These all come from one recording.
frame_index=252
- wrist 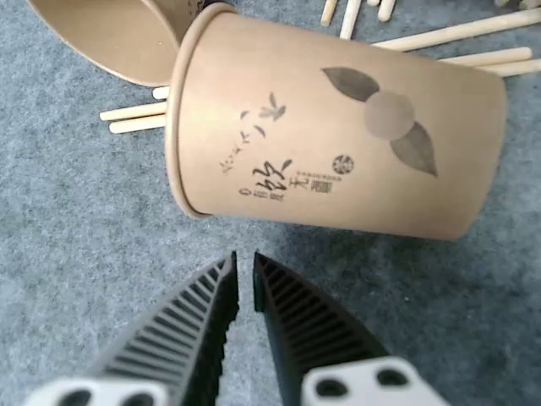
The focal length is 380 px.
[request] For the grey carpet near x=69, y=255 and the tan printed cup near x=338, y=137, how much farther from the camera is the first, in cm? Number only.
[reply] 8.3
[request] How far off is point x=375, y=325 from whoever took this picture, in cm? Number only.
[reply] 13.5
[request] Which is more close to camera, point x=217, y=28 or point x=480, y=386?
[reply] point x=217, y=28
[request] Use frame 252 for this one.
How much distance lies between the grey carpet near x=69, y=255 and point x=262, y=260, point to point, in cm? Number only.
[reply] 10.1
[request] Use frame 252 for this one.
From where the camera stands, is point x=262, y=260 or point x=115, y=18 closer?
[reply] point x=262, y=260
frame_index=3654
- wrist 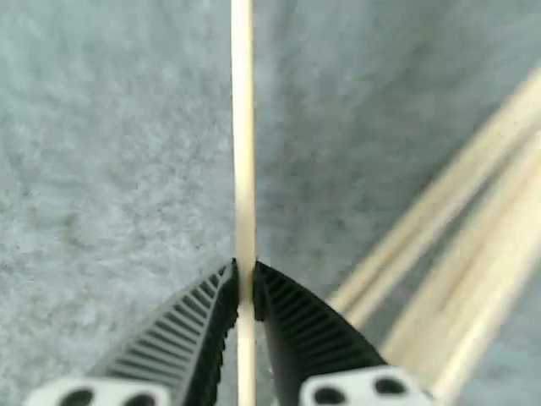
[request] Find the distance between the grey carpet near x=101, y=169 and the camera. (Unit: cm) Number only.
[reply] 14.5
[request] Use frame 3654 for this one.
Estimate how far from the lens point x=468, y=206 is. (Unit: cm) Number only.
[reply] 15.9
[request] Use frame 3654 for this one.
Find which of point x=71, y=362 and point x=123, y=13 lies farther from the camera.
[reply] point x=71, y=362
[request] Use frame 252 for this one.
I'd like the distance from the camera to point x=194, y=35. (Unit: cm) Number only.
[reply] 9.5
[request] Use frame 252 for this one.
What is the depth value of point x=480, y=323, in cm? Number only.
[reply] 12.7
